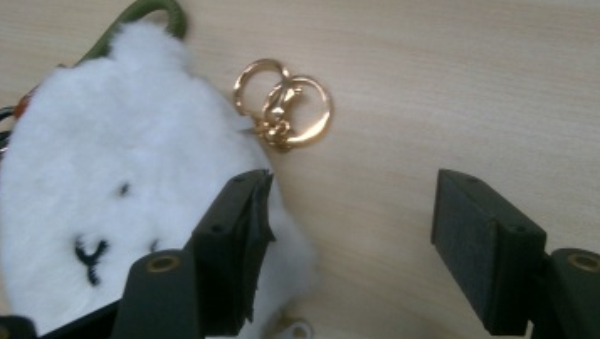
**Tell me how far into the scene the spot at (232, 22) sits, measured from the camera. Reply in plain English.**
The depth at the spot at (232, 22) is 166 millimetres.

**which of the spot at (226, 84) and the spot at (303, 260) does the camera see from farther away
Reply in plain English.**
From the camera's viewpoint, the farther of the spot at (226, 84) and the spot at (303, 260) is the spot at (226, 84).

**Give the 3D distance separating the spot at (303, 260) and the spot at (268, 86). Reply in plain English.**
A straight line from the spot at (303, 260) to the spot at (268, 86) would be 74 millimetres long.

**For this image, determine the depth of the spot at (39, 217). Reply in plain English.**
The distance from the camera to the spot at (39, 217) is 152 millimetres.

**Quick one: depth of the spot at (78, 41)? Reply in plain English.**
The spot at (78, 41) lies at roughly 192 millimetres from the camera.

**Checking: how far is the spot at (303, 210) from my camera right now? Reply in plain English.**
Measured from the camera, the spot at (303, 210) is 140 millimetres away.

